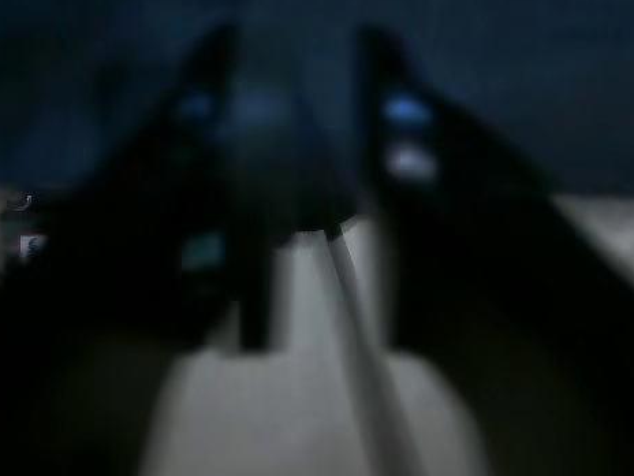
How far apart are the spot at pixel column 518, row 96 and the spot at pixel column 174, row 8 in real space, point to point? 4.0 inches.
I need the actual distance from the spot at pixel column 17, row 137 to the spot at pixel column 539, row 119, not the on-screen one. 5.8 inches.
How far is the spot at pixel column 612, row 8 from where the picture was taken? 8.0 inches.
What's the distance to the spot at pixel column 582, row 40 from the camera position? 8.2 inches.
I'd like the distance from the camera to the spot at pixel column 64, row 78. 7.4 inches.
